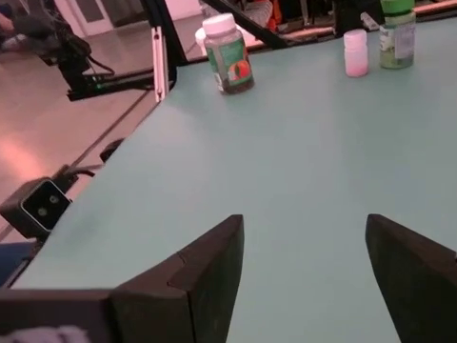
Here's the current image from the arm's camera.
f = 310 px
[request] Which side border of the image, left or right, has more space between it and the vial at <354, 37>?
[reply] left
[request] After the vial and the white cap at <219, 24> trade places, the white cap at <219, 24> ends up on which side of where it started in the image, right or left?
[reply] right
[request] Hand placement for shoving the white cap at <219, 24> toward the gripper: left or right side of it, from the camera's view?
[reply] left
